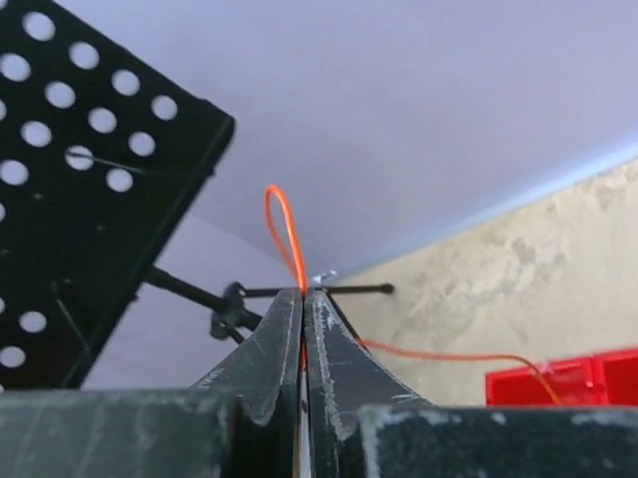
Where along the depth axis is the spot at [48, 210], counting from the camera, in cm?
51.9
Which would the camera see as farther away: the spot at [435, 128] or the spot at [611, 294]?
spot at [435, 128]
How far from the camera would you say the spot at [122, 386] is, in cm?
77.2
Estimate the camera's range to the spot at [480, 384]. [cm]
70.1
From the camera, how far is the spot at [439, 349], in cm?
77.7
How far are the spot at [480, 384] and the spot at [611, 294] from each other, in cm?
19.5
Tell me the distance between the spot at [439, 349] and the spot at [122, 386]. [cm]
46.4
